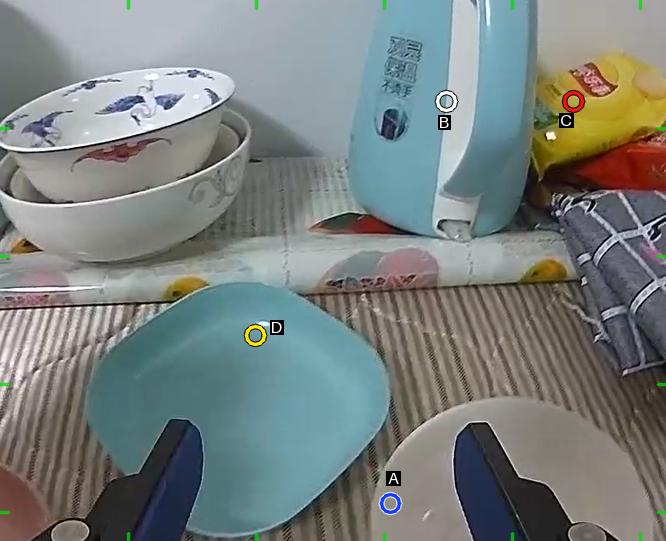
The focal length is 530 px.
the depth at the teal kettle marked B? 32.6 centimeters
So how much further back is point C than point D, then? 10.7 centimeters
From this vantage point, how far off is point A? 19.4 centimeters
